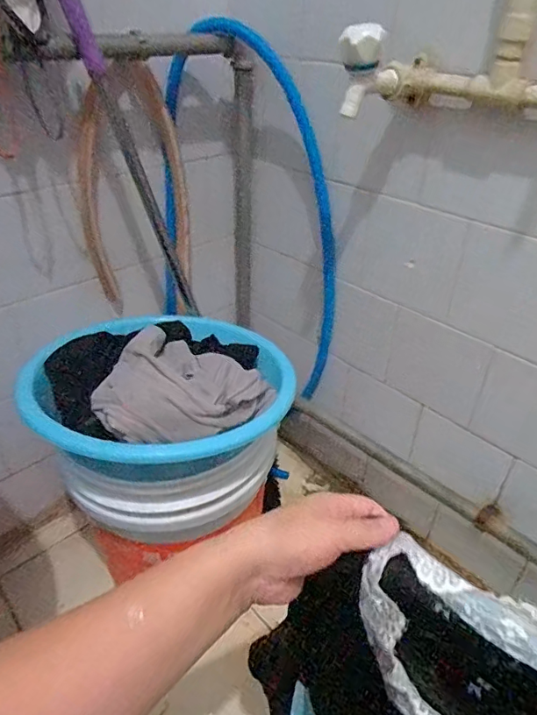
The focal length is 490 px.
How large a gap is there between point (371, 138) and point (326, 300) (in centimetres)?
26.5

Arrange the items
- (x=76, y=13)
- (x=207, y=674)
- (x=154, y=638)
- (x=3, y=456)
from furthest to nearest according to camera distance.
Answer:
(x=3, y=456) → (x=207, y=674) → (x=76, y=13) → (x=154, y=638)

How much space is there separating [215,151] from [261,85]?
12.1cm

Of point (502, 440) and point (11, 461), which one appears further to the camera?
point (11, 461)

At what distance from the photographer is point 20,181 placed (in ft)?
2.131

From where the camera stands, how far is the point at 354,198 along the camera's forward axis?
707mm

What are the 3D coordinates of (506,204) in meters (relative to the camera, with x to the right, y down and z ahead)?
(0.274, -0.176, 0.564)

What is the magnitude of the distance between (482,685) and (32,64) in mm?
735

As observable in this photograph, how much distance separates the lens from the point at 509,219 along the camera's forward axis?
1.868 feet

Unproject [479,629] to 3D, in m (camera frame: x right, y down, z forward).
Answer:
(0.137, 0.177, 0.318)

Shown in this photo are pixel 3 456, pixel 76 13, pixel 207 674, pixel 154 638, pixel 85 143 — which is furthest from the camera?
pixel 3 456

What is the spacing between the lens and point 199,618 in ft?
1.013

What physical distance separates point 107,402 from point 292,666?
319 millimetres

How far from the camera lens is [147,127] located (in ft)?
2.376

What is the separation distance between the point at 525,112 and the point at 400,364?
0.387 meters

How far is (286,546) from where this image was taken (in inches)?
12.62

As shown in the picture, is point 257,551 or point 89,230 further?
point 89,230

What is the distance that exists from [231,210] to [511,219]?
19.16 inches

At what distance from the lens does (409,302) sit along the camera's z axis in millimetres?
724

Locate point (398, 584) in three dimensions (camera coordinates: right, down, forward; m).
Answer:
(0.091, 0.159, 0.342)

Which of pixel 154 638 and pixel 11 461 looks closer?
pixel 154 638

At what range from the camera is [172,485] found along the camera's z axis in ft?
1.886

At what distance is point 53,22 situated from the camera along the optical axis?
0.562 meters
